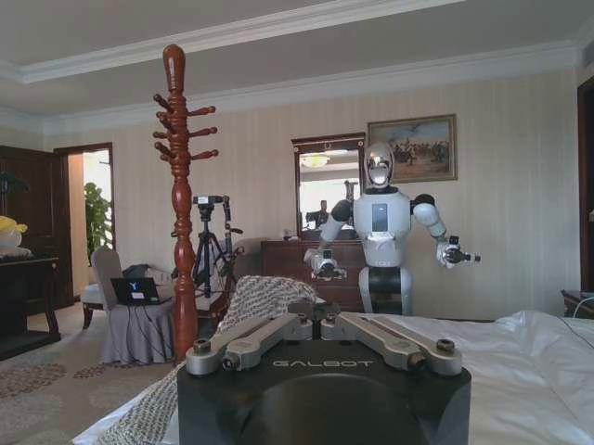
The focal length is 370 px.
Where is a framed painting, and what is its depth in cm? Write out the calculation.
Position in the image: (421, 143)
Edge pixels: (410, 119), (414, 181)
Size in pixels = √((414 - 410)² + (181 - 119)²) = 62 px
Real size ≈ 58.8 cm
Distance = focal length · real size / size in pixels = 370 · 58.8 / 62 = 350.9 cm
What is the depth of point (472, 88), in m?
3.27
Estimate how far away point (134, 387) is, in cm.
239.1
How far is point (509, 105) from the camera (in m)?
3.19
